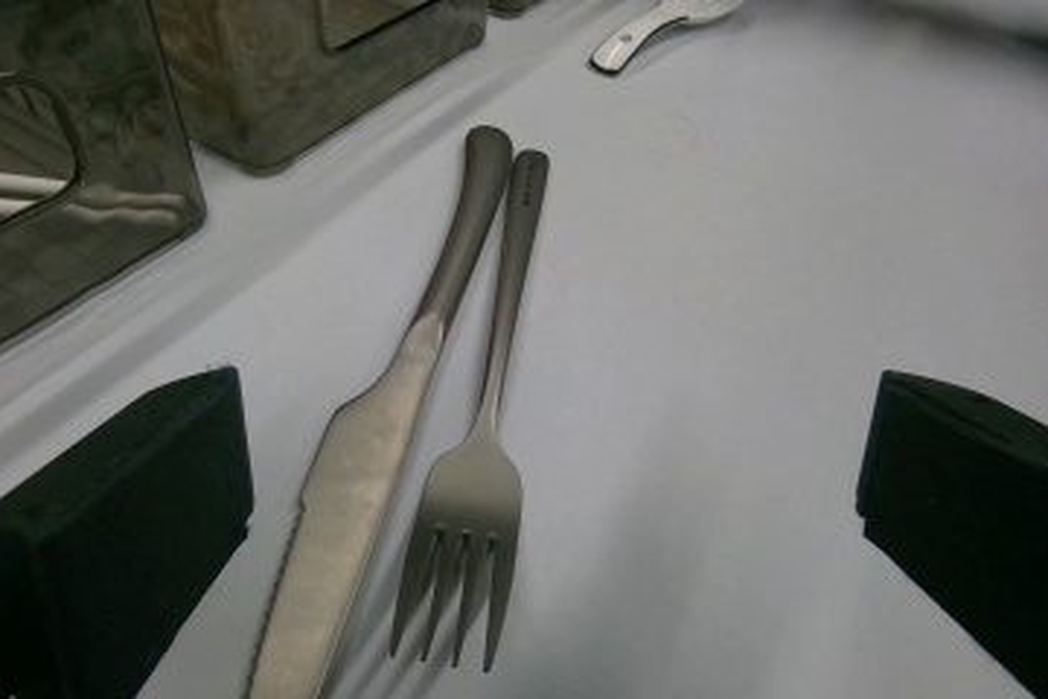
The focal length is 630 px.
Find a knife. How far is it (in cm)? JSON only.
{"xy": [359, 461], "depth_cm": 15.2}
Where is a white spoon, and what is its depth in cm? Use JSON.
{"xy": [612, 50], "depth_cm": 29.7}
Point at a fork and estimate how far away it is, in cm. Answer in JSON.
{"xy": [464, 525], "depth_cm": 14.4}
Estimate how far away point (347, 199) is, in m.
0.219
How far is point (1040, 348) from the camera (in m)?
0.205
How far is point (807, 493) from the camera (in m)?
0.161
